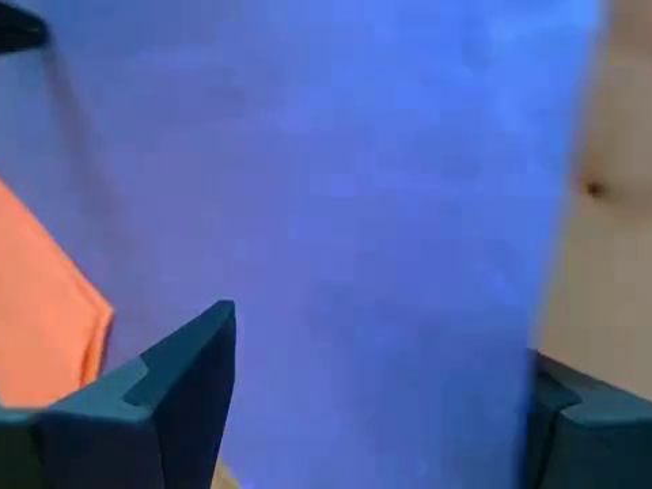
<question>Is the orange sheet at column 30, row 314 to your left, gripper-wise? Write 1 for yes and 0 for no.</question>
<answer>1</answer>
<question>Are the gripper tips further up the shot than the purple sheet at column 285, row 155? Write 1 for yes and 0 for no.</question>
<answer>0.</answer>
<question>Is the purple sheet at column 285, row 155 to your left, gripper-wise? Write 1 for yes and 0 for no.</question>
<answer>1</answer>
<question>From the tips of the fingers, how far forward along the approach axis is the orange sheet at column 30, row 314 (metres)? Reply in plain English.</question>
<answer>The forward distance from the fingertips along the approach axis to the orange sheet at column 30, row 314 is 0.148 metres.</answer>
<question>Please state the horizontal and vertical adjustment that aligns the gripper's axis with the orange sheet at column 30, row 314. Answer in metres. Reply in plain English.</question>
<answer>The alignment correction needed for the orange sheet at column 30, row 314 in the gripper frame is 0.174 metres left and 0.082 metres down.</answer>
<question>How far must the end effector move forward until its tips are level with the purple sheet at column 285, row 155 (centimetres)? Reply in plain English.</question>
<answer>The forward distance from the fingertips along the approach axis to the purple sheet at column 285, row 155 is 3.2 centimetres.</answer>
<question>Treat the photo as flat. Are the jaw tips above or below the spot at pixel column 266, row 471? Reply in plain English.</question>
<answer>In the photo, the jaw tips are above the spot at pixel column 266, row 471.</answer>
